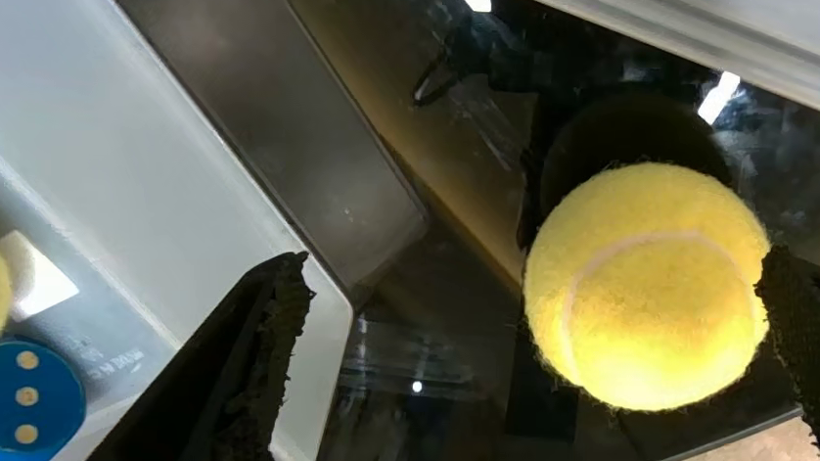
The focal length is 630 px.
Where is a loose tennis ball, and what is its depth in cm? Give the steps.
Location: (646, 283)
Endpoints: (642, 411), (648, 162)
Apparent size = √((648 - 642)² + (411 - 162)²) = 249 px
Actual size ≈ 6.3 cm
Depth = focal length · actual size / apparent size = 630 · 6.3 / 249 = 15.9 cm
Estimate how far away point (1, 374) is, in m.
0.242
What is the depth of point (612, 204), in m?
0.153
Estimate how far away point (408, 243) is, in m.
0.216
